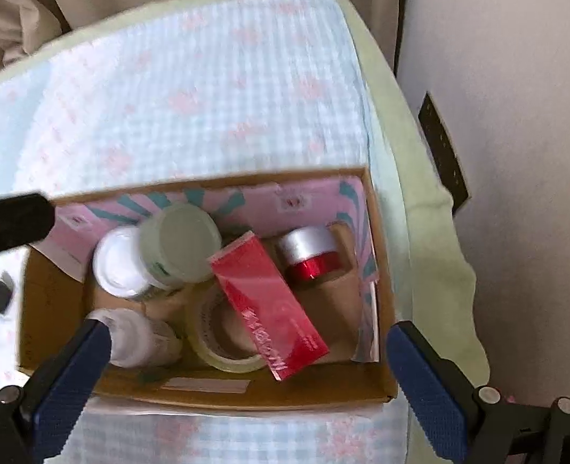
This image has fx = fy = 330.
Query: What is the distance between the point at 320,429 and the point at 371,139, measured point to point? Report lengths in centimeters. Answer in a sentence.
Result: The 3D distance between the point at 320,429 and the point at 371,139 comes to 29.0cm.
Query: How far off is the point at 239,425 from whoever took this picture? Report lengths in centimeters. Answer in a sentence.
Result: The distance between the camera and the point at 239,425 comes out to 25.2cm.
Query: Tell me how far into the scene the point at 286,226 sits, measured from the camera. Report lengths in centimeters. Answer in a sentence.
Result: The picture puts the point at 286,226 at a depth of 28.8cm.
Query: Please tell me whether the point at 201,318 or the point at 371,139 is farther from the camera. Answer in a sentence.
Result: In terms of distance to the camera, between the point at 201,318 and the point at 371,139 the larger belongs to the point at 371,139.
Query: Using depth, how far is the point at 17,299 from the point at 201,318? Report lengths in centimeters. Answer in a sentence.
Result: The direct distance between the point at 17,299 and the point at 201,318 works out to 28.0cm.
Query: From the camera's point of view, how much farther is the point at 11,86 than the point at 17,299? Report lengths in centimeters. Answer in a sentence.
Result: The point at 11,86 sits deeper in the scene than the point at 17,299, by 16.6cm.
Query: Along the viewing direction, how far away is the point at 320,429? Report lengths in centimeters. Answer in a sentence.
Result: The range from the camera to the point at 320,429 is 24.6cm.
